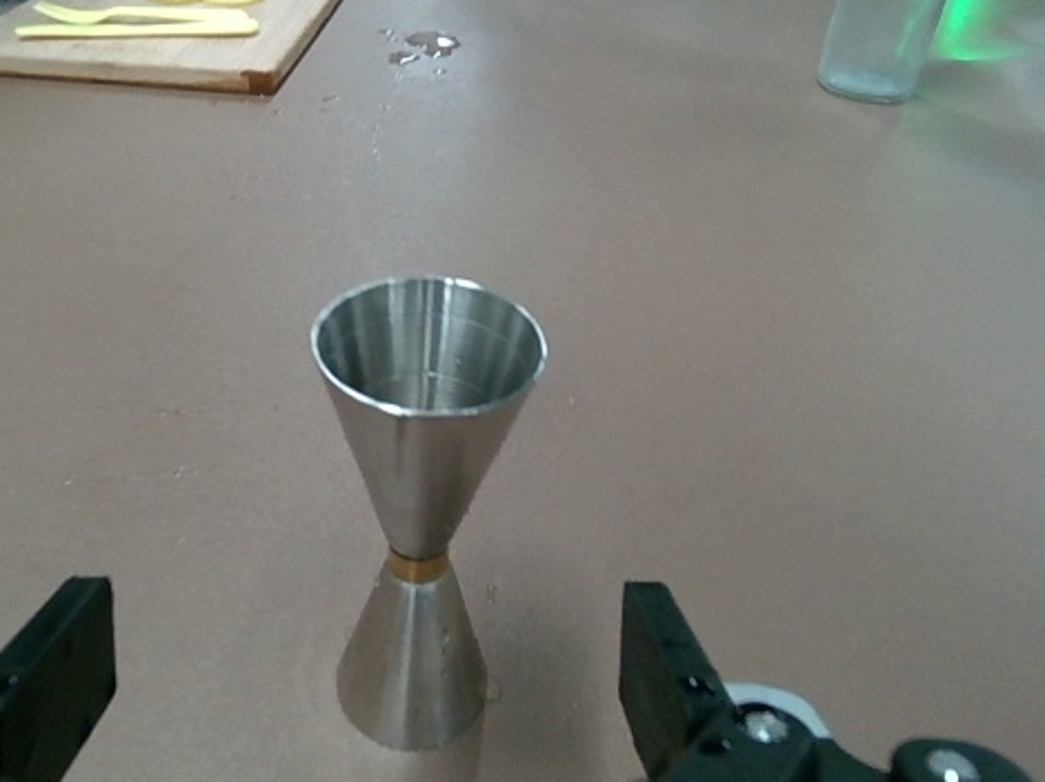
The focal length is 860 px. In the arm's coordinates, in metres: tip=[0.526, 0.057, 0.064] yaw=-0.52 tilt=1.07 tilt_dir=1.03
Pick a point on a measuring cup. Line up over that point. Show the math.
Measuring cup: at (428, 505)
Going straight down, the gripper lands: below the image
Offset right in the image ≈ 0.011 m
Offset up in the image ≈ 0.020 m
Image right, in the arm's axes = (cos(yaw), sin(yaw)) = (cos(-0.52), sin(-0.52)) = (0.868, -0.497)
Image up, in the arm's axes = (-sin(yaw), cos(yaw)) = (0.497, 0.868)
Move = offset right · image right + offset up · image up = 0.011 · (0.868, -0.497) + 0.020 · (0.497, 0.868) = (0.019, 0.012) m
Goal = tip + move = (0.526, 0.057) + (0.019, 0.012) = (0.545, 0.069) m
Distance to move = √(0.019² + 0.012²) = 0.022 m
Already lined up (within 0.02 m)? 0.022 ≥ 0.02, so no
